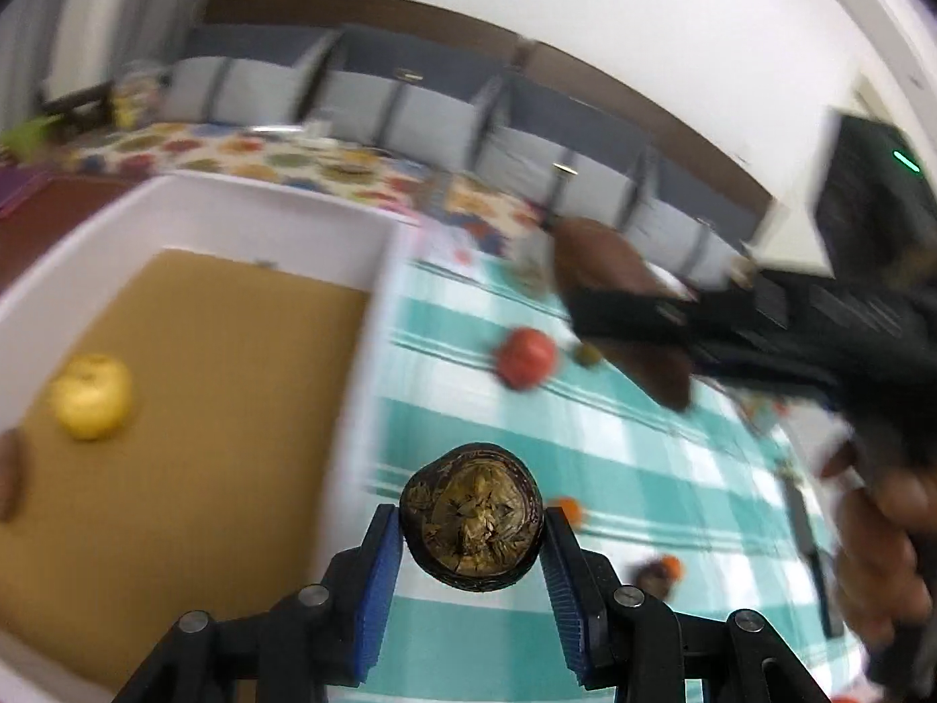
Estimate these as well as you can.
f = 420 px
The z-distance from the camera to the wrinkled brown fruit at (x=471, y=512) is 107 mm.
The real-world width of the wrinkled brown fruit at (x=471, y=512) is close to 40 mm.
